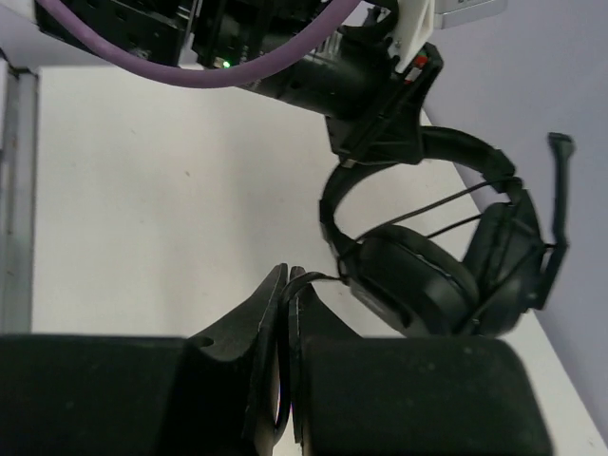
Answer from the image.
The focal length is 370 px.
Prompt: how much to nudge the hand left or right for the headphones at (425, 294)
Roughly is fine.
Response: Right: 8 centimetres.

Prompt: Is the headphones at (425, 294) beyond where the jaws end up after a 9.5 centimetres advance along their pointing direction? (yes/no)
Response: No.

